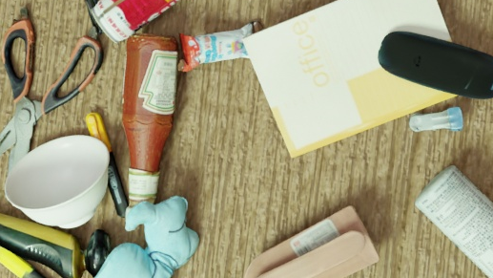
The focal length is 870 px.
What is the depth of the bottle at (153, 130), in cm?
96.4
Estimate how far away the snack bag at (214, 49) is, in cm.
96.4
